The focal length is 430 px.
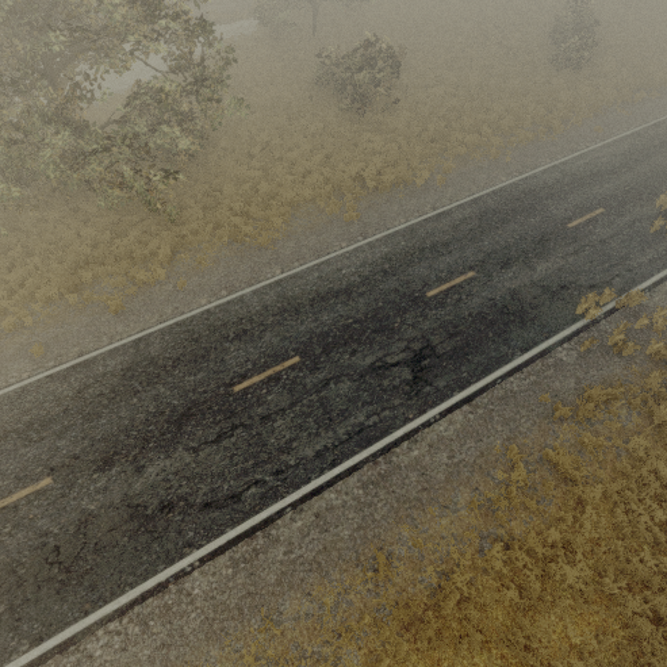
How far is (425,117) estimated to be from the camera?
23.4 meters

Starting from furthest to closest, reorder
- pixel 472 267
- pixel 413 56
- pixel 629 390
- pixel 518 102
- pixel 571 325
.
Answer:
pixel 413 56 > pixel 518 102 > pixel 472 267 > pixel 571 325 > pixel 629 390

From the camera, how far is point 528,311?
49.5ft

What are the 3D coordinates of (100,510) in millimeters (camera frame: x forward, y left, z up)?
(11162, 5893, -4459)

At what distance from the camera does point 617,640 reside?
32.9ft

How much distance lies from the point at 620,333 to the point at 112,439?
16.5 metres

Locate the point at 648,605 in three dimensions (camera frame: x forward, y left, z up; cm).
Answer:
(1013, -719, -618)

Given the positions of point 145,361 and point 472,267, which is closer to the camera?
point 145,361

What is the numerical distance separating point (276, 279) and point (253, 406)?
5.25m

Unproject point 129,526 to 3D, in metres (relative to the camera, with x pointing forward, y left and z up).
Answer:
(10.97, 5.08, -4.78)

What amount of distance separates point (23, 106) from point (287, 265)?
1003 cm

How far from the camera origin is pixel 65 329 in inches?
585

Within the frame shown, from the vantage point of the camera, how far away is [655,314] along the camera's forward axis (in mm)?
14899

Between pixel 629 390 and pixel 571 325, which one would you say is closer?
pixel 629 390

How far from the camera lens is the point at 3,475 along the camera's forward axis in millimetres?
11661

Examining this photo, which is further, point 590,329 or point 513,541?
point 590,329

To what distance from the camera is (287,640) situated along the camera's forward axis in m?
9.86

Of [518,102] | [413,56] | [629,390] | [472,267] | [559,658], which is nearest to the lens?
[559,658]

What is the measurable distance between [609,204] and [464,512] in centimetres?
1508

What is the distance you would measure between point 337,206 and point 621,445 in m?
13.3

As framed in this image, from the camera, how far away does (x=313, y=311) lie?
14997 mm

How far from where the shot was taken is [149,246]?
55.6 ft

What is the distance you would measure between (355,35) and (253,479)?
1198 inches
